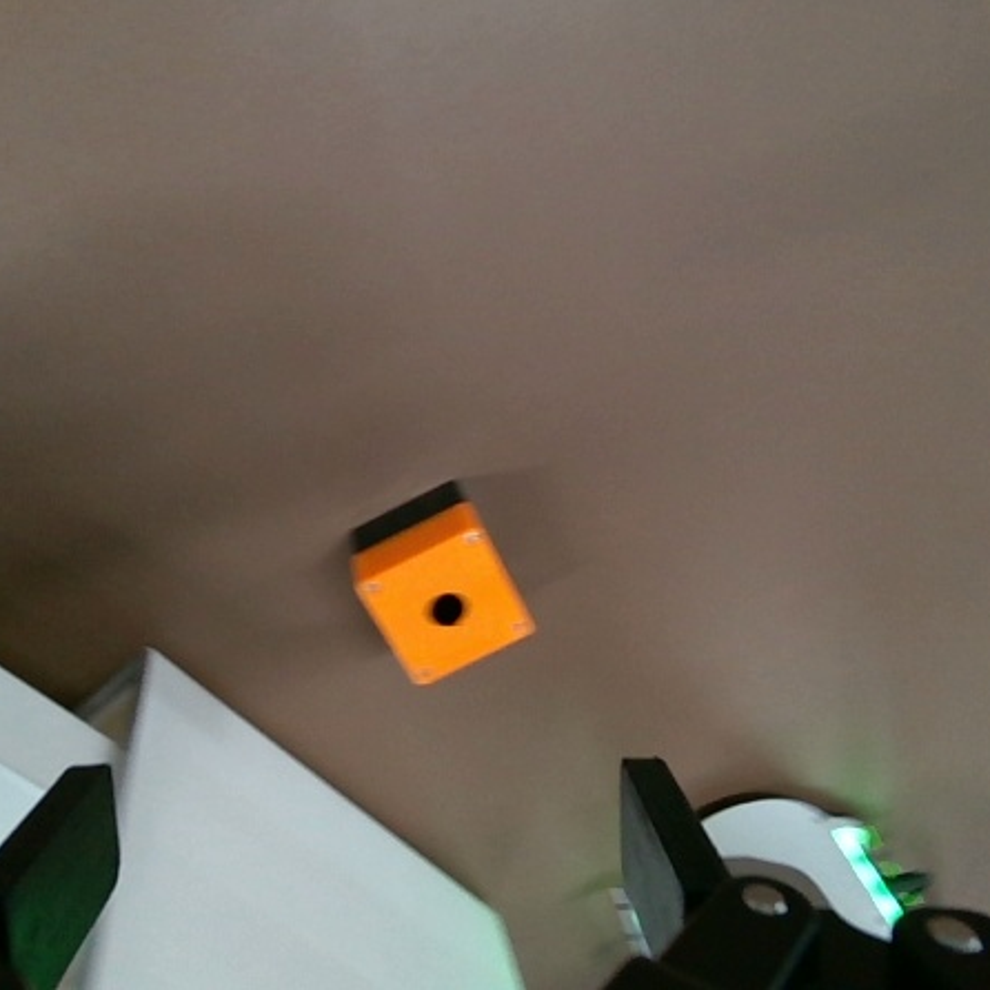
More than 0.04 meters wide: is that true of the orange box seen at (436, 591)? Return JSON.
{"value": true}
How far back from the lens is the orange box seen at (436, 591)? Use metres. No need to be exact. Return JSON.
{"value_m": 0.46}
